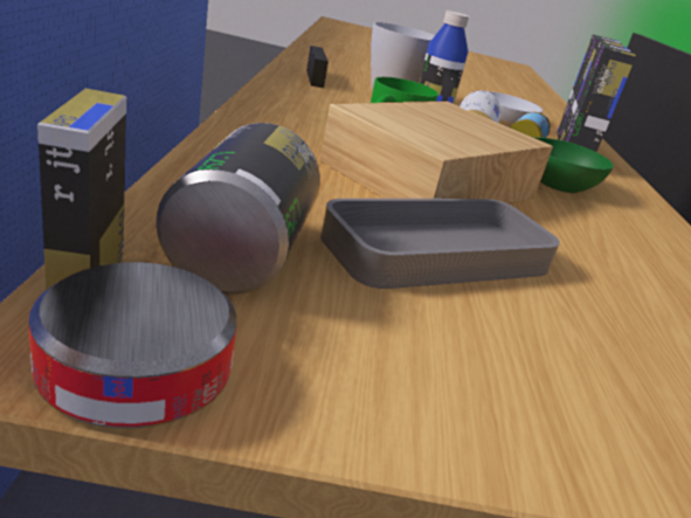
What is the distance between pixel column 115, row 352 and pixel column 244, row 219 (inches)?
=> Approx. 4.4 inches.
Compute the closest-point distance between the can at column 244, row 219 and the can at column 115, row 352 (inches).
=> Approx. 1.3 inches.
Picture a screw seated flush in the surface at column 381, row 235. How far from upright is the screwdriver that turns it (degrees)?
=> Approx. 0 degrees.
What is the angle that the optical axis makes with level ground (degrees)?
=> Approx. 27 degrees.
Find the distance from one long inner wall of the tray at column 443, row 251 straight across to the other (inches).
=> Approx. 3.0 inches.
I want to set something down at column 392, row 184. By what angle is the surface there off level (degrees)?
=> Approx. 90 degrees.
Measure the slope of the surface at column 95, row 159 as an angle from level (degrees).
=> Approx. 90 degrees.
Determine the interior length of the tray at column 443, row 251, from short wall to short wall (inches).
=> Approx. 6.5 inches.
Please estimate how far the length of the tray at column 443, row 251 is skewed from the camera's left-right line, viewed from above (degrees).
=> Approx. 25 degrees.
